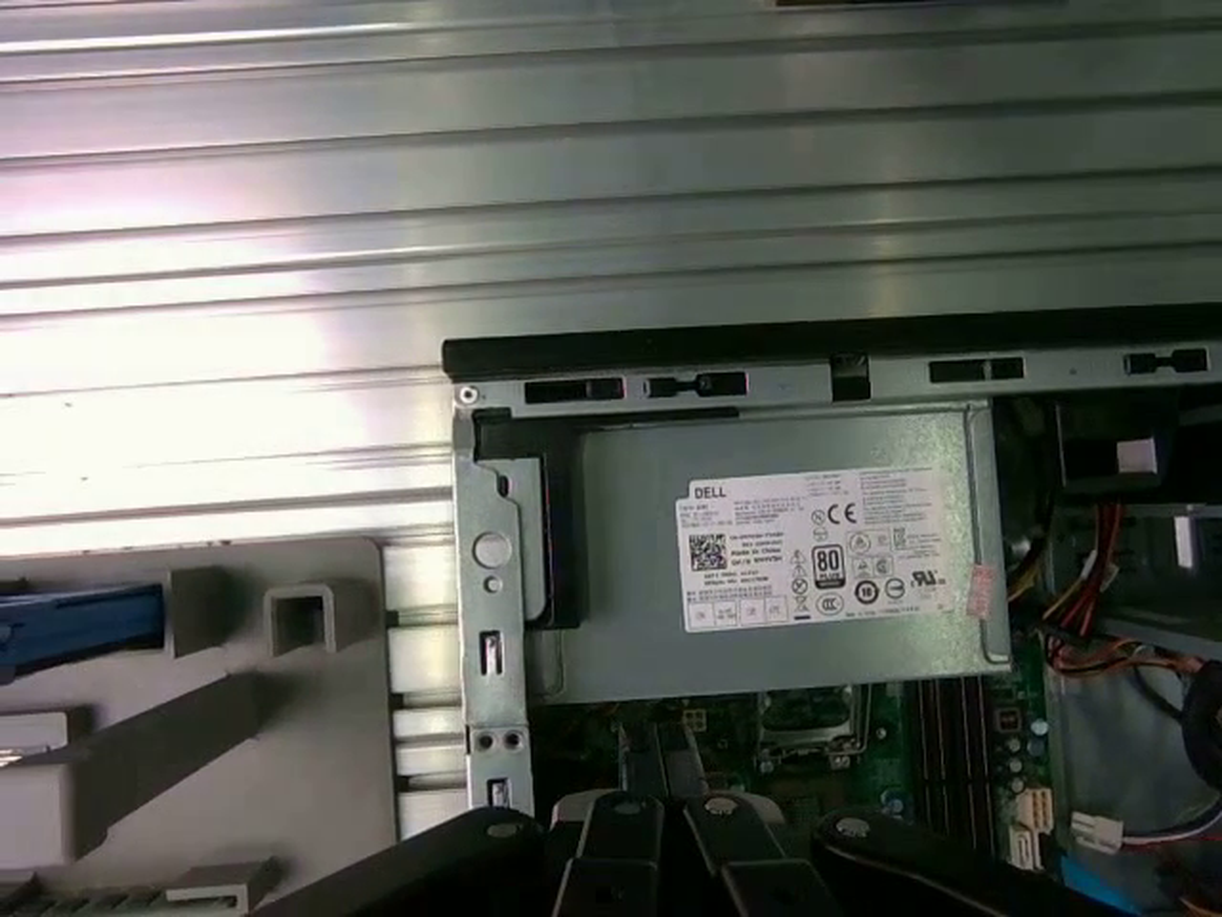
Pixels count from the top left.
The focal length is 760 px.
Estimate the grey power-supply box seen at column 783, row 554's real width, not how big it looks in the image. Measure in centimetres. Answer in a sentence.
The width across the grey power-supply box seen at column 783, row 554 works out to 7.7 cm.

Please tell me how long the grey power-supply box seen at column 783, row 554 is. Measure in centimetres. Answer in a sentence.
The longest measurement of the grey power-supply box seen at column 783, row 554 is around 11.9 cm.

The grey power-supply box seen at column 783, row 554 and the grey fixture seen at column 230, row 736: which is further from the camera? Answer in a sentence.
Measured from the camera, the farther of the grey power-supply box seen at column 783, row 554 and the grey fixture seen at column 230, row 736 is the grey fixture.

Please determine how far apart the grey power-supply box seen at column 783, row 554 and the grey fixture seen at column 230, row 736 are. Measure in centimetres. Reply in plain English.
Straight-line distance, the grey power-supply box seen at column 783, row 554 to the grey fixture seen at column 230, row 736: 26.6 cm.

